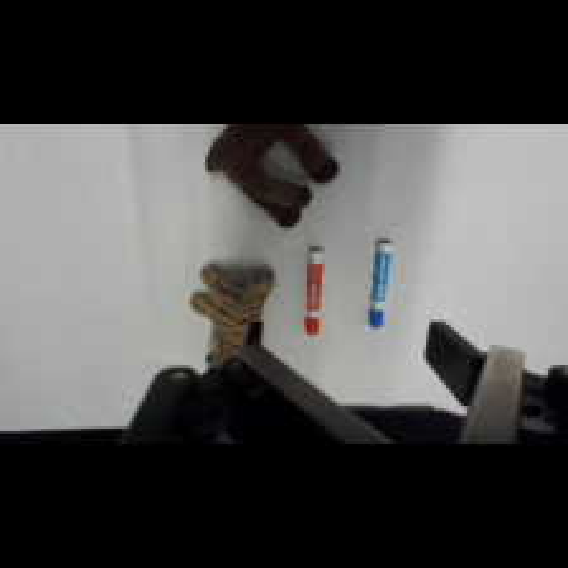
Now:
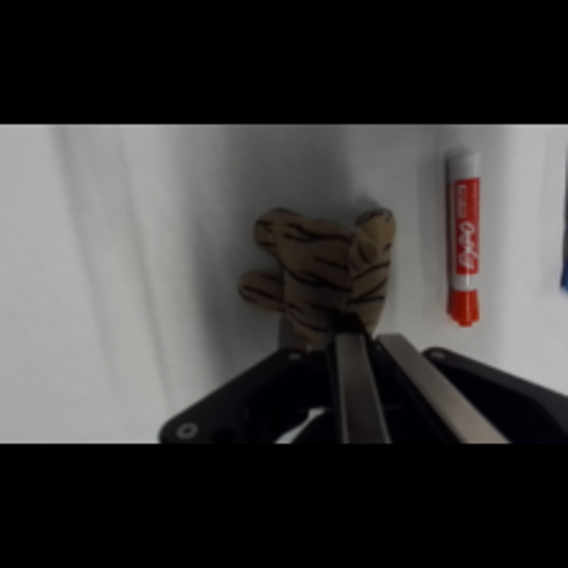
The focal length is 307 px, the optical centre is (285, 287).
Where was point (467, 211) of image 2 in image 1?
[314, 279]
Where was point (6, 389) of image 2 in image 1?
[56, 338]
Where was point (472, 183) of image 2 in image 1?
[317, 266]
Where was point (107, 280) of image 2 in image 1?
[119, 288]
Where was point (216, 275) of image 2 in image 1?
[179, 293]
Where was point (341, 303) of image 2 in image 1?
[232, 323]
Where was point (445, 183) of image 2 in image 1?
[307, 261]
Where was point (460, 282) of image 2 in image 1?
[309, 313]
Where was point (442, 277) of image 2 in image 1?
[303, 309]
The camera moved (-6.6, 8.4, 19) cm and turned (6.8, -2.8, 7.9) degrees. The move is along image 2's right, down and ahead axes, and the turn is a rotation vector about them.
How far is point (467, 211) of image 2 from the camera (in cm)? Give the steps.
Same point in image 1: (314, 279)
Lens distortion: small
Corrected for the turn = (314, 279) rotated by (-6.8, 2.8, -7.9) degrees = (330, 310)
Disparity in x = 330 - 467 = -137 px
Pixels from centre = 330 - 285 = 45 px
Depth = (focal length × move right - pixels from centre × move ahead) / disparity = (307 × (-6.6) - 45 × 19) / (-137) = (-2026.2 - 855) / (-137) = -2881.2 / (-137) = 21.0 cm
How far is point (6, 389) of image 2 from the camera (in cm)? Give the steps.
Same point in image 1: (56, 338)
Lens distortion: small
Corrected for the turn = (56, 338) rotated by (-6.8, 2.8, -7.9) degrees = (83, 404)
Disparity in x = 83 - 6 = 77 px
Pixels from centre = 83 - 285 = -202 px
Depth = (focal length × move right - pixels from centre × move ahead) / disparity = (307 × (-6.6) - (-202) × 19) / 77 = (-2026.2 - (-3838)) / 77 = 1811.8 / 77 = 23.5 cm
